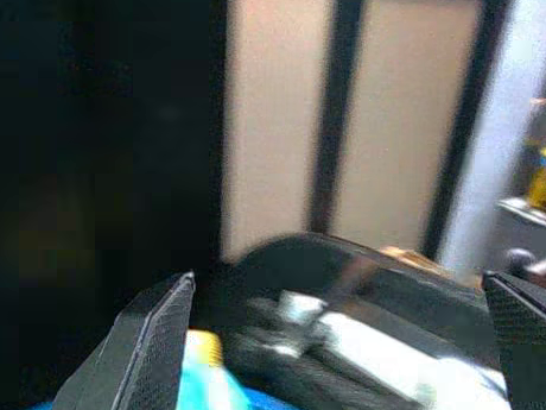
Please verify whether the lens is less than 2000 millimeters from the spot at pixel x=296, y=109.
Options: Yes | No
Yes
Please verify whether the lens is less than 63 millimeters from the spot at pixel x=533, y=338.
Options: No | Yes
No
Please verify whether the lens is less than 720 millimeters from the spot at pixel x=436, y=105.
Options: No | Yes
No
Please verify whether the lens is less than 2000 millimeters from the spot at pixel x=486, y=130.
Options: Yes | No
Yes
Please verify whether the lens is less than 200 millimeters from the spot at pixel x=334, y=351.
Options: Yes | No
No
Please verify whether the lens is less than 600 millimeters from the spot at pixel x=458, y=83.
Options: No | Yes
No
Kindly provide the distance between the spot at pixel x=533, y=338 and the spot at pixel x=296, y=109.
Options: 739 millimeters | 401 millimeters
739 millimeters
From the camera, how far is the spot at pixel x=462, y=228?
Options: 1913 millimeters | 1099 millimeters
1099 millimeters
